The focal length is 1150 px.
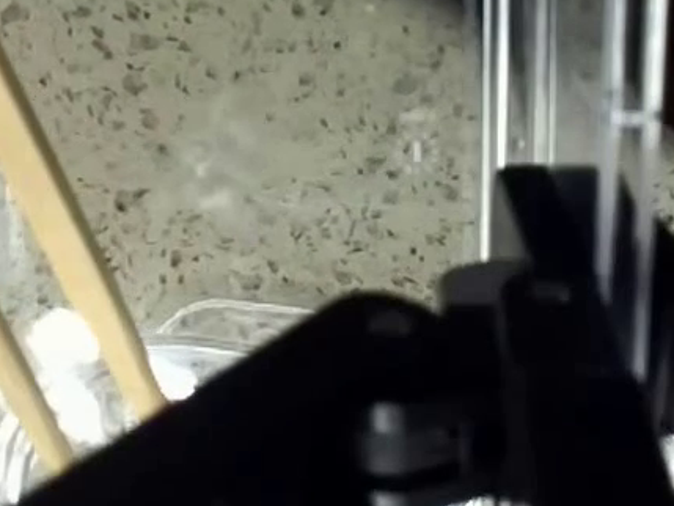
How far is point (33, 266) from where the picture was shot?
1.161 ft

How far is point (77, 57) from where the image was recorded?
1.111ft

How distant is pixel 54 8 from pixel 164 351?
0.109 meters

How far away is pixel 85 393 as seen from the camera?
1.199ft

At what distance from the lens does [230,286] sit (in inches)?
13.99

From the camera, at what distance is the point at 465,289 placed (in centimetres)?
14.4

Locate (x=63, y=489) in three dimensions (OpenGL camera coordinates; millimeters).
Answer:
(-23, -20, -100)

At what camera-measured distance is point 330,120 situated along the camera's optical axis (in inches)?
13.44

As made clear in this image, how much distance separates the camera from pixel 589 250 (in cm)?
14.8

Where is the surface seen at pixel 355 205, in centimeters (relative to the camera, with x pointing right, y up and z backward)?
(0.6, 1.5, -34.8)

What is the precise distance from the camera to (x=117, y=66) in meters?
0.339

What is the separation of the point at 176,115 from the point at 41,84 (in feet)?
0.134

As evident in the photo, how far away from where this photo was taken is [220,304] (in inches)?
14.05

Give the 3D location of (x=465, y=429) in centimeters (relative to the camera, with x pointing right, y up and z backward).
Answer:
(1.4, -1.9, -12.6)

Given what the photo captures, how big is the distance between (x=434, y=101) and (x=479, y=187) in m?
0.030
